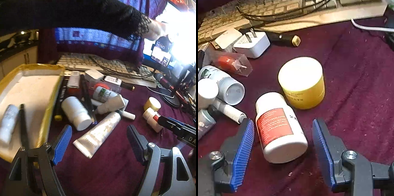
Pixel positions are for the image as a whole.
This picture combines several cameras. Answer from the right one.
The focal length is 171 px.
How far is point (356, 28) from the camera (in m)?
0.22
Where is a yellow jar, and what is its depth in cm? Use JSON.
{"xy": [302, 82], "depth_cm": 14.0}
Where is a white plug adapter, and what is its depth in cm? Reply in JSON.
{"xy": [252, 43], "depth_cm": 23.9}
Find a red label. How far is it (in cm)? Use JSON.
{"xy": [279, 128], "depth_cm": 11.6}
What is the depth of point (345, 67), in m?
0.17
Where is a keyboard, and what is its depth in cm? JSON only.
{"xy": [291, 2], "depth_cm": 29.3}
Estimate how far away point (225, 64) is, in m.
0.24
